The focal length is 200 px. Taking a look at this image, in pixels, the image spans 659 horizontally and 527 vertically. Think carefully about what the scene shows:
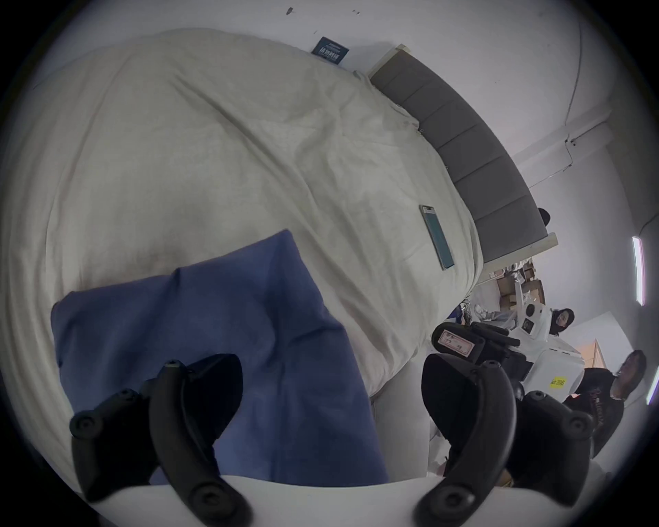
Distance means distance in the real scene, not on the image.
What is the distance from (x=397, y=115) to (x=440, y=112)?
0.662 feet

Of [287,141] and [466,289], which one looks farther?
[466,289]

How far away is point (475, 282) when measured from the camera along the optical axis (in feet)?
1.80

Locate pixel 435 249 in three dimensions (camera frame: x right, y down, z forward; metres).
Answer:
(0.246, -0.035, 0.413)

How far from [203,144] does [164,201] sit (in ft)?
0.28

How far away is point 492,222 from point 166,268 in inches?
33.04

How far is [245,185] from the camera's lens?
0.19 meters

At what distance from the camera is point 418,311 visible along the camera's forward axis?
0.984 feet

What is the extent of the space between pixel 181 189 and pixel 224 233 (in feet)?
0.22

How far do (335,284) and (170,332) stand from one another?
168mm

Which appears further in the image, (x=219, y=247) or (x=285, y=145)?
(x=285, y=145)

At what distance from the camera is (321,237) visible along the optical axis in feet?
0.74

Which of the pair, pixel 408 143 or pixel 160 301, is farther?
pixel 408 143

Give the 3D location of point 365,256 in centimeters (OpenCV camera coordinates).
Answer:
(4.8, -1.0, 25.9)

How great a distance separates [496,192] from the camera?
497mm

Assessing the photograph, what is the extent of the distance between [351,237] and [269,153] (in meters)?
0.15

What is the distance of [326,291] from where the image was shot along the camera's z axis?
0.21 m

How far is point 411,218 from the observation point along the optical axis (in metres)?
0.38

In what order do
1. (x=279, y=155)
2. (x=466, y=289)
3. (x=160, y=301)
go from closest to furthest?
1. (x=160, y=301)
2. (x=279, y=155)
3. (x=466, y=289)

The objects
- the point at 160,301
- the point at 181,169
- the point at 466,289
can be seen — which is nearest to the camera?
the point at 160,301

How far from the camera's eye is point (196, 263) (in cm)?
14.1

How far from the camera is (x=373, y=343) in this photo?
22.1 cm

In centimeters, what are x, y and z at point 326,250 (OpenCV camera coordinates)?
(-0.4, -1.5, 22.0)
